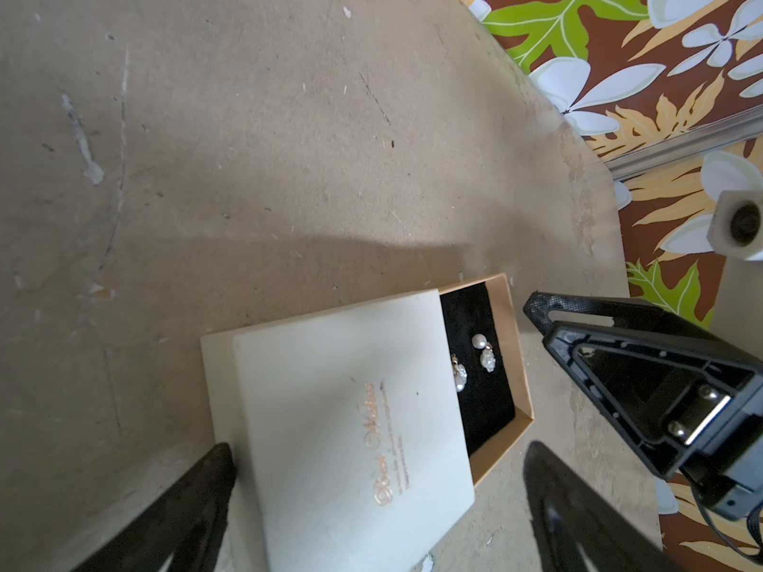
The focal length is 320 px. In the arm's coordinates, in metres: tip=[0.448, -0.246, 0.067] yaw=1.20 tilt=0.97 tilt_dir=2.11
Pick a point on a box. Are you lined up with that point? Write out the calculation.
Box: at (347, 432)
Going straight down, the gripper lands at: (353, 452)
Error right in the picture ~ -0.002 m
Error up in the picture ~ 0.006 m
Picture right, in the arm's axes = (cos(yaw), sin(yaw)) = (cos(1.20), sin(1.20)) = (0.362, 0.932)
Picture up, in the arm's axes = (-sin(yaw), cos(yaw)) = (-0.932, 0.362)
Move = error right * picture right + error up * picture up = -0.002 * (0.362, 0.932) + 0.006 * (-0.932, 0.362) = (-0.006, 0.000) m
Target = tip + move = (0.448, -0.246) + (-0.006, 0.000) = (0.442, -0.246) m
Distance to move = sqrt((-0.006)**2 + 0.000**2) = 0.006 m
Lined up (within 0.02 m)? 0.006 < 0.02, so yes
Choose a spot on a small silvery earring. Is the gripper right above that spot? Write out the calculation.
Small silvery earring: at (480, 342)
Going straight down, the gripper lands at: (353, 452)
Error right in the picture ~ 0.097 m
Error up in the picture ~ 0.038 m
Picture right, in the arm's axes = (cos(yaw), sin(yaw)) = (cos(1.20), sin(1.20)) = (0.362, 0.932)
Picture up, in the arm's axes = (-sin(yaw), cos(yaw)) = (-0.932, 0.362)
Move = error right * picture right + error up * picture up = 0.097 * (0.362, 0.932) + 0.038 * (-0.932, 0.362) = (0.000, 0.104) m
Target = tip + move = (0.448, -0.246) + (0.000, 0.104) = (0.448, -0.142) m
Distance to move = sqrt(0.000**2 + 0.104**2) = 0.104 m
Lined up (within 0.02 m)? 0.104 >= 0.02, so no
